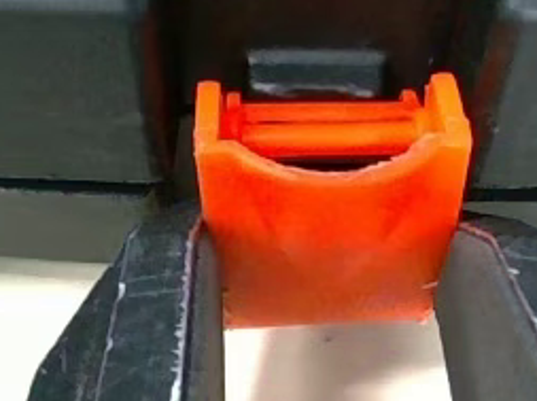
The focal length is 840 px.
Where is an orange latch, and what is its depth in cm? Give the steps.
Position in the image: (321, 247)
Endpoints: (202, 206), (460, 196)
Apparent size = √((460 - 202)² + (206 - 196)²) = 258 px
Physical size ≈ 2.6 cm
Depth = focal length · physical size / apparent size = 840 · 2.6 / 258 = 8.5 cm
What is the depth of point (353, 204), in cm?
8.4
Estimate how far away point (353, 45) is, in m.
0.089
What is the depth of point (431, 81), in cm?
8.6
